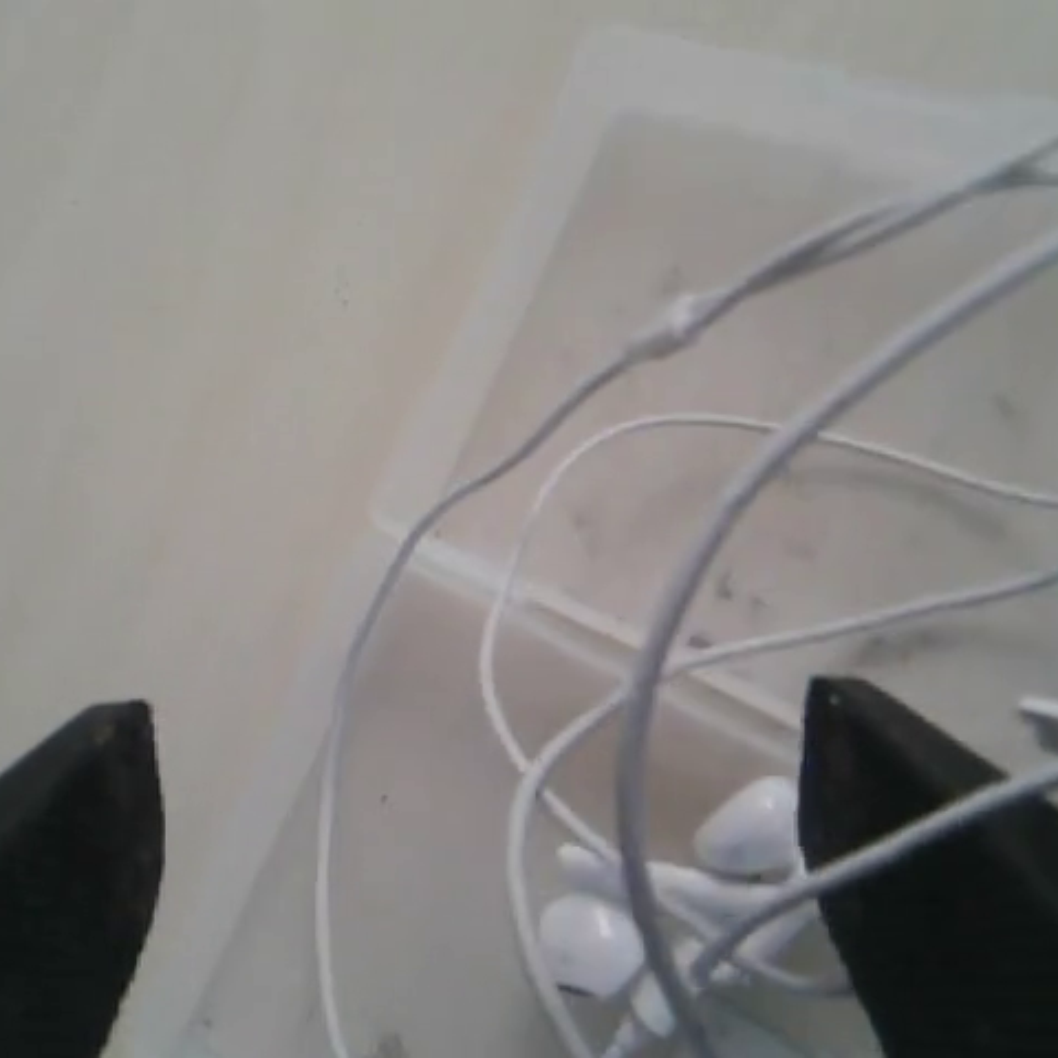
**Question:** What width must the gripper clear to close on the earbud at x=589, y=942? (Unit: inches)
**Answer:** 0.6 in

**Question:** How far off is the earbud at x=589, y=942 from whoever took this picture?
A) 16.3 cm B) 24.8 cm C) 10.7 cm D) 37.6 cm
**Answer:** A

